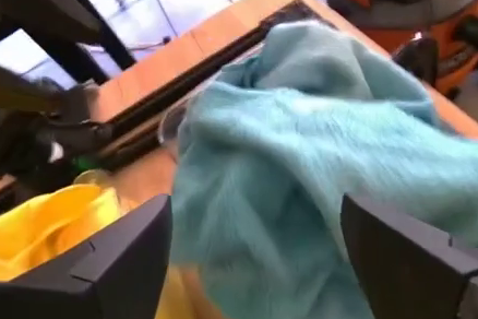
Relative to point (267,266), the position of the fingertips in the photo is higher.
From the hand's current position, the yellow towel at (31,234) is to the left.
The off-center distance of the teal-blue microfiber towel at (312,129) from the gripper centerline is 1.4 inches to the right.
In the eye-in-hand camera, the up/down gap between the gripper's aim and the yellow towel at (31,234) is 4.4 inches down.
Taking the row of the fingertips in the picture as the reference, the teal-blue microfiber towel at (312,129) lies above it.
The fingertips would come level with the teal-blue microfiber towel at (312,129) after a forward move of 3.6 inches.
